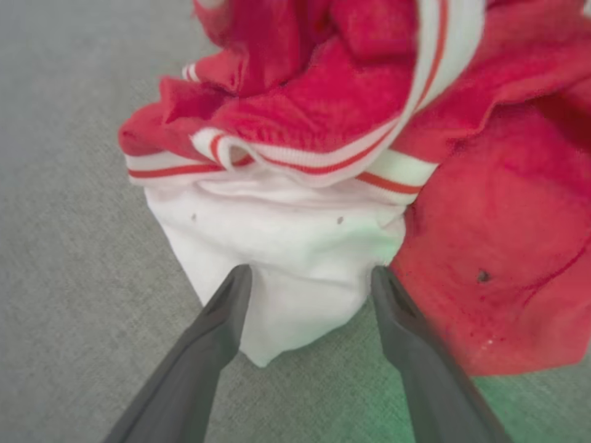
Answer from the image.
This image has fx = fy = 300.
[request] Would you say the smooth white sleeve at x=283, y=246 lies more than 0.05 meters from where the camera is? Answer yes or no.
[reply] yes
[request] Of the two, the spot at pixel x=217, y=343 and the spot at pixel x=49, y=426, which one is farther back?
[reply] the spot at pixel x=49, y=426
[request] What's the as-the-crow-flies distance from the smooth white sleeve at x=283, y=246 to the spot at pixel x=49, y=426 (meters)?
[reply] 0.119 meters
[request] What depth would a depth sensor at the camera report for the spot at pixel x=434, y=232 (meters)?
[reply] 0.107 meters
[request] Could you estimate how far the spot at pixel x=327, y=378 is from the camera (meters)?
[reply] 0.109 meters
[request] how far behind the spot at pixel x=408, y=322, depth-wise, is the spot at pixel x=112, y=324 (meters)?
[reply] 0.048 meters
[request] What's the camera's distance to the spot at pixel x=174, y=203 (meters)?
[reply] 0.109 meters
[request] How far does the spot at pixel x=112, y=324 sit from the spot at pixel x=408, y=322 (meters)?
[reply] 0.116 meters
